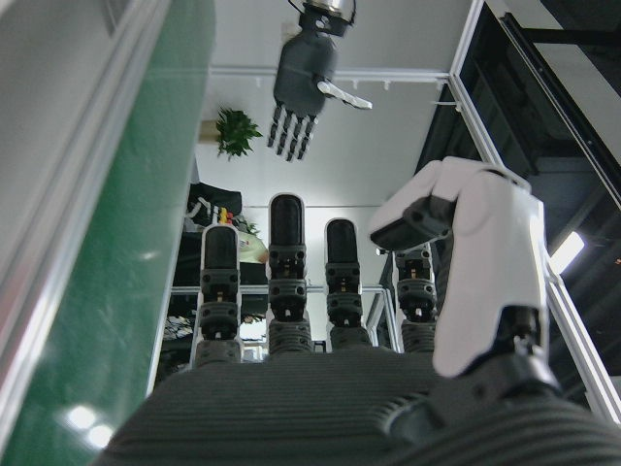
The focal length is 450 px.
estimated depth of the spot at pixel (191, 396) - 12 centimeters.
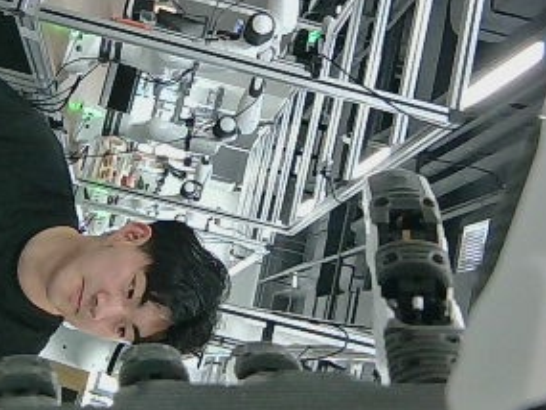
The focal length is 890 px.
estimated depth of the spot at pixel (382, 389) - 14 centimeters.
